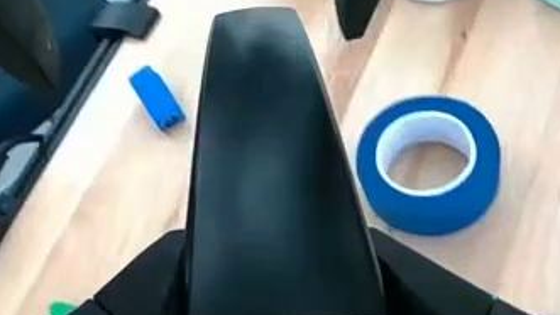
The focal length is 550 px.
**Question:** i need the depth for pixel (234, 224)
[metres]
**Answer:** 0.089 metres

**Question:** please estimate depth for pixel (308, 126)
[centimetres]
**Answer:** 11.0 centimetres

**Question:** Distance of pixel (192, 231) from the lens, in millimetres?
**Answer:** 89 millimetres

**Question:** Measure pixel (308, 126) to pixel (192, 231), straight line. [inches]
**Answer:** 1.3 inches

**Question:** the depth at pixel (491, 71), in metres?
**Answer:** 0.286 metres

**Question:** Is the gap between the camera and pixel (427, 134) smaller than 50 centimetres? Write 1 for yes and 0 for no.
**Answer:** 1

